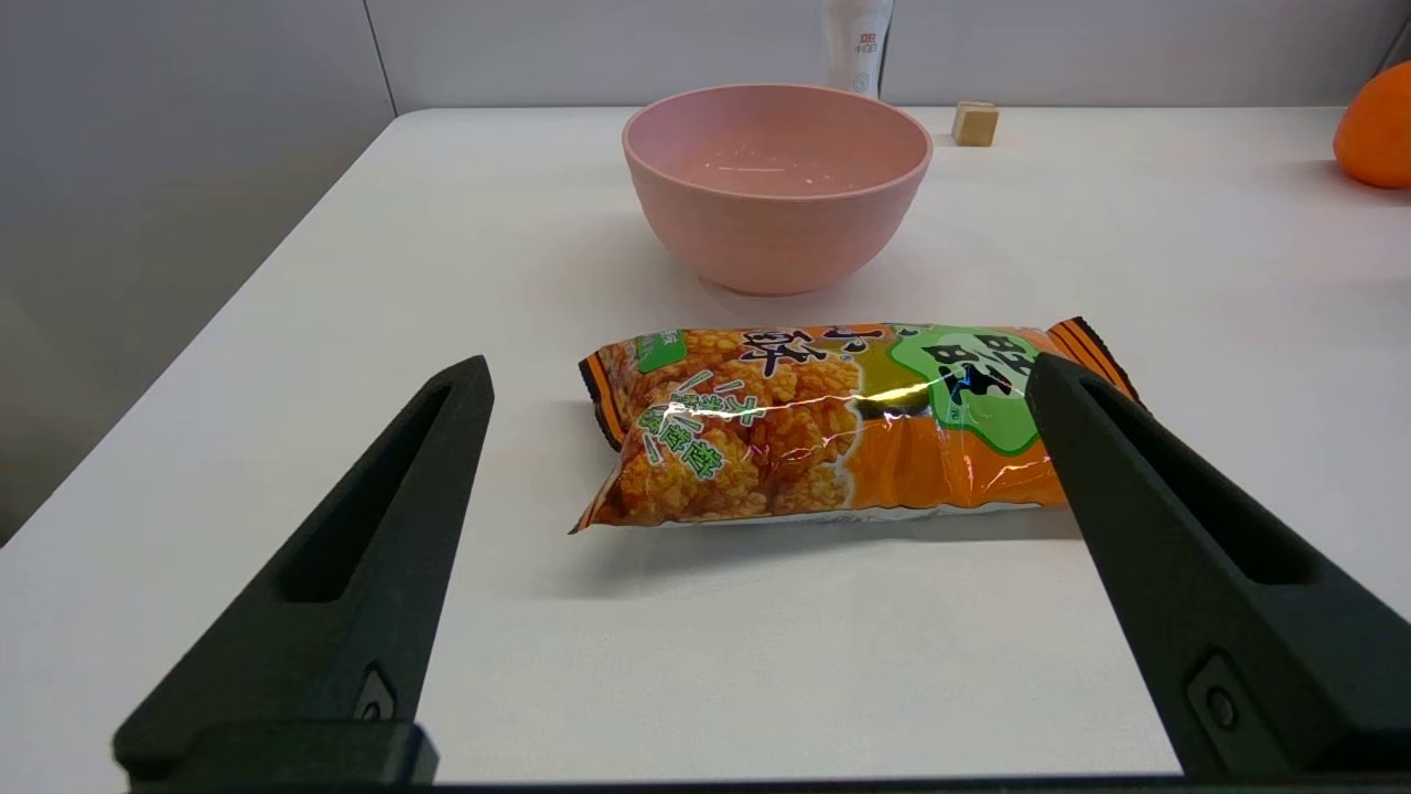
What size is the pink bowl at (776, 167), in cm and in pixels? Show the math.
True span ≈ 12.5 cm
Opposite edges: (636, 189), (916, 189)
Apparent span = 916 - 636 = 280 px
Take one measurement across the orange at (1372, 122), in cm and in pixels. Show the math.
True span ≈ 6.6 cm
Opposite edges: (1372, 79), (1372, 184)
Apparent span = 184 - 79 = 105 px
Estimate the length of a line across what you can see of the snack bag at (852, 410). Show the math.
True span ≈ 7.2 cm
Opposite edges: (849, 325), (857, 518)
Apparent span = √((857 - 849)² + (518 - 325)²) = 193 px
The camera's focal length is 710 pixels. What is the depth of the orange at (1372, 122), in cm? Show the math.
Depth = focal length · true span / apparent span = 710 · 6.6 / 105 = 44.6 cm
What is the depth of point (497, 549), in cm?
24.7
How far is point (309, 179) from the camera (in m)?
0.638
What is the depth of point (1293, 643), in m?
0.066
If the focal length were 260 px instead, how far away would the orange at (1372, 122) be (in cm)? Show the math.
Depth = focal length · true span / apparent span = 260 · 6.6 / 105 = 16.3 cm
